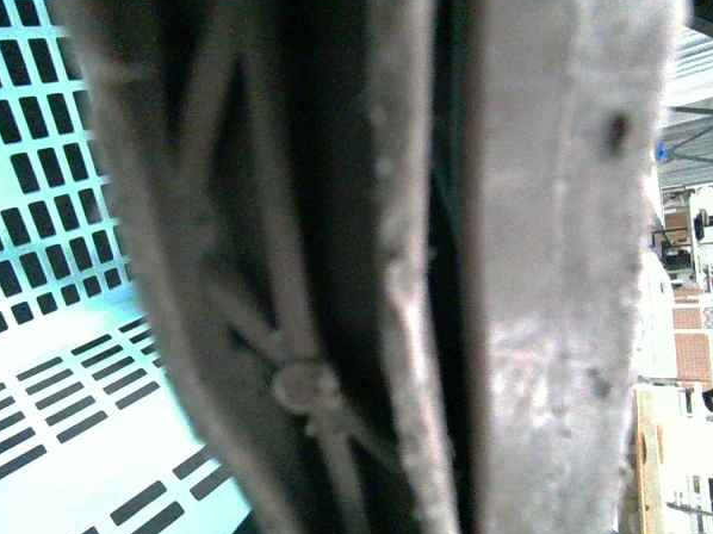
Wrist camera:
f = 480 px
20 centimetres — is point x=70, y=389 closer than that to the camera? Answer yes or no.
No
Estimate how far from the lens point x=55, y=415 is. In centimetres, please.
Roughly 22.8 centimetres from the viewpoint.
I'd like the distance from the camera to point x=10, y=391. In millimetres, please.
Somewhere near 238 millimetres.
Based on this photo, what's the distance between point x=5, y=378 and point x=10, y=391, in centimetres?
It's about 1.1 centimetres.
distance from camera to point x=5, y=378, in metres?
0.244 metres or so.
